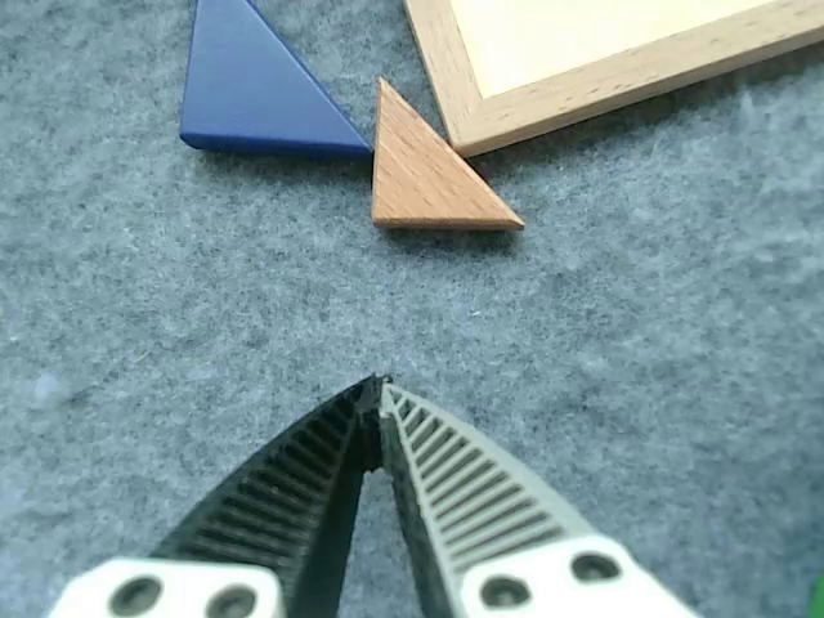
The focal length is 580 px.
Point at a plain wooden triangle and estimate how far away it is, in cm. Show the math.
Pixel: (424, 177)
Endpoints: (378, 224), (453, 150)
Span in pixels = sqrt((453 - 378)^2 + (224 - 150)^2) = 105 px
True span ≈ 2.3 cm
Distance from the camera = focal length * true span / span in pixels = 580 * 2.3 / 105 = 12.7 cm
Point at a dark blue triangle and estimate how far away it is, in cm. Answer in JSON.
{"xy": [256, 84], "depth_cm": 13.7}
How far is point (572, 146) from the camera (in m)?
0.14
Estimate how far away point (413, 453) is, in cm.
10.2
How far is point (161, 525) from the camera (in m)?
0.14
